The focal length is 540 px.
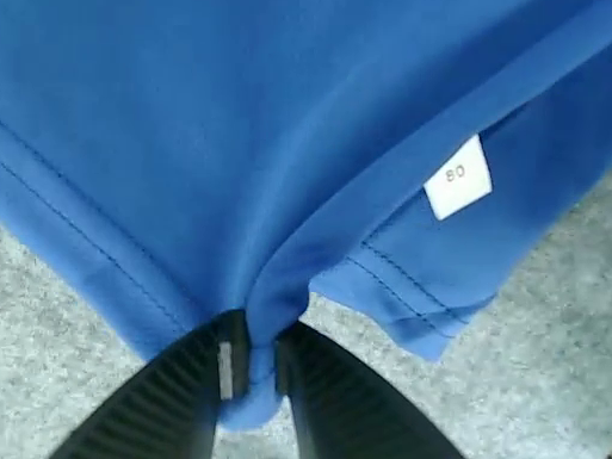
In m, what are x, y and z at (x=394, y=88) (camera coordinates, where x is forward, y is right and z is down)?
(0.134, 0.022, -0.035)

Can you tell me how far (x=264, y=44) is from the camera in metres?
0.130

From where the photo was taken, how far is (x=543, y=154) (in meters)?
0.152

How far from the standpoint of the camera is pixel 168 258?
0.147 meters

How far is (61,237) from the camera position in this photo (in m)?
0.141

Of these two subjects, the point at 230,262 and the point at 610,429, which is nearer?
the point at 230,262

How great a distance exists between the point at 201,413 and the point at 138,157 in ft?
0.229

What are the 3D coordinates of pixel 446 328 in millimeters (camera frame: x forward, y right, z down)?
(164, 42, 30)

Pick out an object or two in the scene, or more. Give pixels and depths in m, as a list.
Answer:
- small white tag (457, 177): 0.147 m

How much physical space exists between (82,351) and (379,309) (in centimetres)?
9.7

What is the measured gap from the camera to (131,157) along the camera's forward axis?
0.137 m

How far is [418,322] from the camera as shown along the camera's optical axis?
0.162 m

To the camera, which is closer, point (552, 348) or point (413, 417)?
point (413, 417)

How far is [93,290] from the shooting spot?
0.482 feet

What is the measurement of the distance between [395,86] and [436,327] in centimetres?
7.3

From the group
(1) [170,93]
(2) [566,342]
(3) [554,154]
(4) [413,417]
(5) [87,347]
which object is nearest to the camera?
(4) [413,417]

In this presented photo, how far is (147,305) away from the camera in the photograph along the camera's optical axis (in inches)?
5.81

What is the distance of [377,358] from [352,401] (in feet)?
0.312
